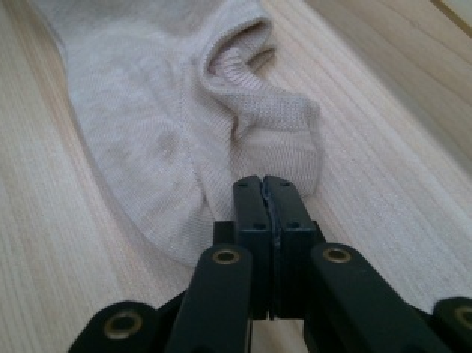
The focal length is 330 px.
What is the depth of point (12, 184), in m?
0.13
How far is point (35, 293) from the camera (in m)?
0.11
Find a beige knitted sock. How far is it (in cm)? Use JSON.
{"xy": [190, 126], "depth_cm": 11.5}
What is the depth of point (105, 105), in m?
0.12
